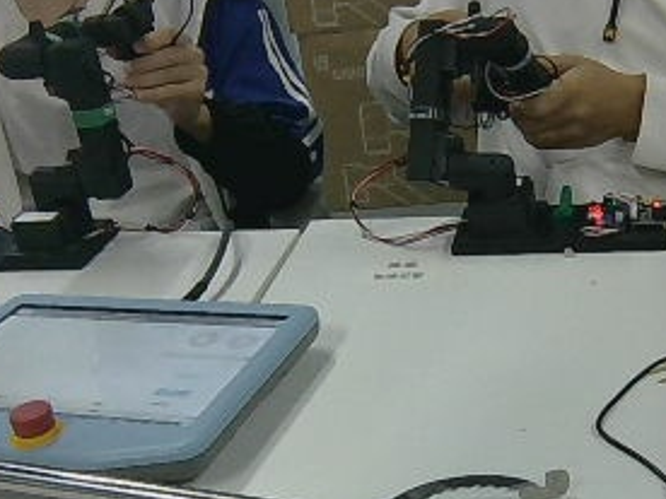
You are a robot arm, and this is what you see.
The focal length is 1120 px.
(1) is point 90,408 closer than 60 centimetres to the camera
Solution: Nope.
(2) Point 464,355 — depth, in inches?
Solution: Around 34.0 inches.
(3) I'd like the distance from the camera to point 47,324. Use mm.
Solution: Around 963 millimetres.
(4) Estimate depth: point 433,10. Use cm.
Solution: Around 141.1 centimetres.
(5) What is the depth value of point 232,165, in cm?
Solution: Around 139.6 centimetres.
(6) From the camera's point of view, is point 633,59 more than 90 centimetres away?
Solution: Yep.
